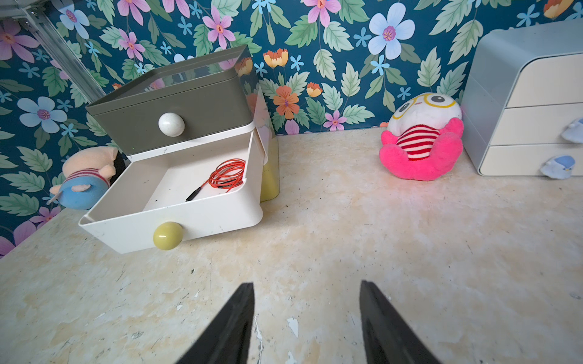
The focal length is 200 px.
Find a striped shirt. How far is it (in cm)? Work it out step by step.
Location: (416, 140)
Edge pixels: (407, 153), (433, 128)
Size in pixels = √((433 - 407)² + (153 - 128)²) = 36 px
Actual size ≈ 5.8 cm
Depth = focal length · actual size / size in pixels = 200 · 5.8 / 36 = 32.2 cm
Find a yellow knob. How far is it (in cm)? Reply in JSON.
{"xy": [168, 233], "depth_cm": 22.1}
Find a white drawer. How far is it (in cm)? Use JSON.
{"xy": [541, 91], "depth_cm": 24.6}
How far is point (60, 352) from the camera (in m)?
0.264
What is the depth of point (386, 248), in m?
0.275
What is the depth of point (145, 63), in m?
0.547
